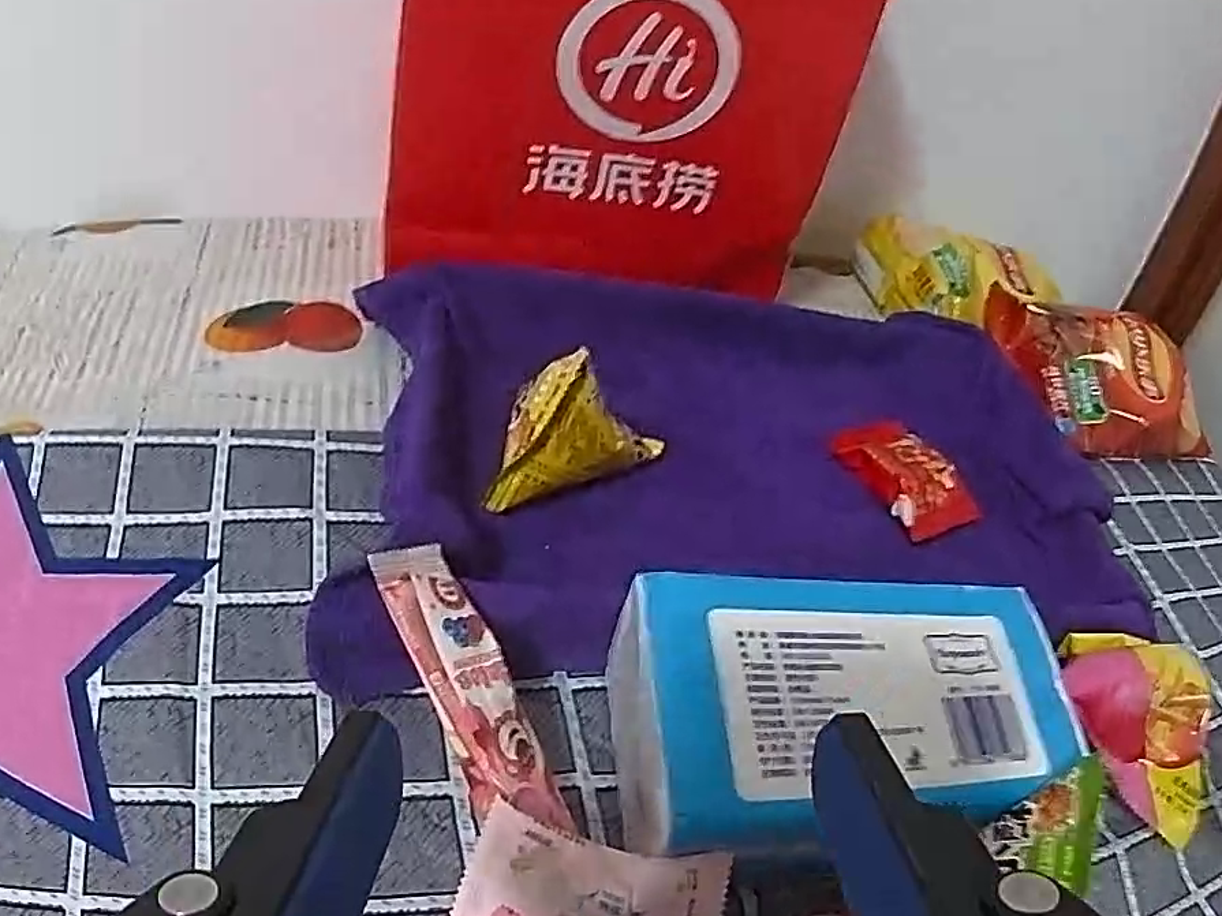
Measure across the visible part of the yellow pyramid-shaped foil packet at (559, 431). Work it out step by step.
True size ≈ 4.7 cm
Edges: (539, 373), (577, 484)
Apparent size = √((577 - 539)² + (484 - 373)²) = 117 px
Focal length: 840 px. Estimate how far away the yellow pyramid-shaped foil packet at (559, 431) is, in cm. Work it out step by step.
Depth = focal length · true size / apparent size = 840 · 4.7 / 117 = 33.7 cm
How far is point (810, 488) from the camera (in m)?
0.394
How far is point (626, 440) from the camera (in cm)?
35.1
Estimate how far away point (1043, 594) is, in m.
0.377
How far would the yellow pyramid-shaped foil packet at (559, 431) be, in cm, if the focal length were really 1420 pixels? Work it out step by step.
Depth = focal length · true size / apparent size = 1420 · 4.7 / 117 = 57.0 cm
